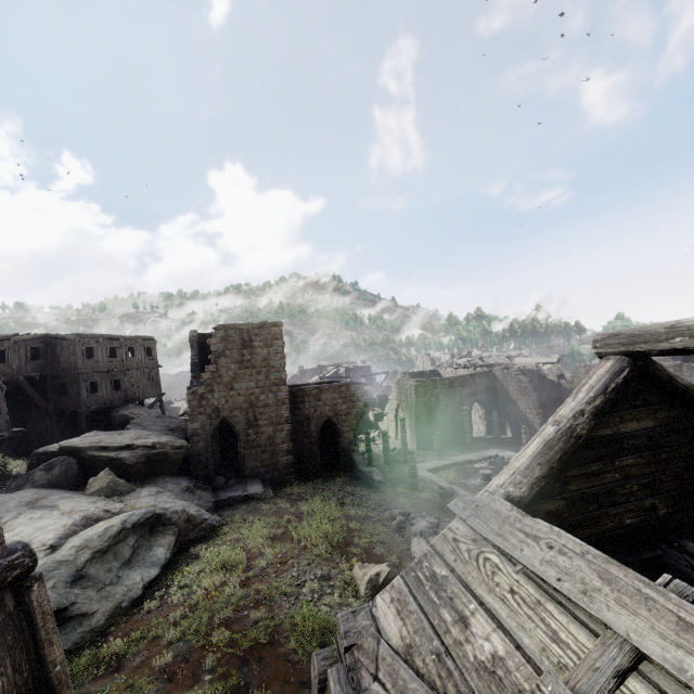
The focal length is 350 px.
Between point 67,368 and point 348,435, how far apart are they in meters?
21.7

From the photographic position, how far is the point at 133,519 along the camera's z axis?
1288 cm

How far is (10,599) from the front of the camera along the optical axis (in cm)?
500

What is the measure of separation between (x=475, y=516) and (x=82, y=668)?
9.79 m

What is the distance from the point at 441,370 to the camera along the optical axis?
152 feet

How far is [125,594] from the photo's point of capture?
34.6ft

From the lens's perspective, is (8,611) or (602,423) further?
(8,611)

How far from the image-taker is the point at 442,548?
12.3 ft

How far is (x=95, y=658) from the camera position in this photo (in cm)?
821

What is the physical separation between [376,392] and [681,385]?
4732 centimetres

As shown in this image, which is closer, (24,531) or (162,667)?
(162,667)

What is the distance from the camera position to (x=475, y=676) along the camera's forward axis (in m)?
2.58

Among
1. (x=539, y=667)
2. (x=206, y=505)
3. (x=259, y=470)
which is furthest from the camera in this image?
(x=259, y=470)

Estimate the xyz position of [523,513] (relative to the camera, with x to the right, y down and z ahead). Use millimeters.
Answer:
(1745, 1648, 3436)

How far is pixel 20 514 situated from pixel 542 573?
1783 centimetres

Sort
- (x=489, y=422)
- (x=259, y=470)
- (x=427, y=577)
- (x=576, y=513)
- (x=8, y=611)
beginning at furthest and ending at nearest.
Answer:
(x=489, y=422) → (x=259, y=470) → (x=8, y=611) → (x=576, y=513) → (x=427, y=577)

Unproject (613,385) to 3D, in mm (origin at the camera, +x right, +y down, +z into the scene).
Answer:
(3497, 506, 4559)

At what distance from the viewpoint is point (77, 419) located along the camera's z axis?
27.9 m

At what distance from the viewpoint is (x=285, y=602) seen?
33.4 feet

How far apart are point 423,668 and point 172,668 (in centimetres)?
803

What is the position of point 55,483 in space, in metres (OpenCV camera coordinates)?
(-14.17, 6.62, 16.89)

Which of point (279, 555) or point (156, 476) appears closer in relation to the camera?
point (279, 555)

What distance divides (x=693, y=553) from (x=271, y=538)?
44.1 feet
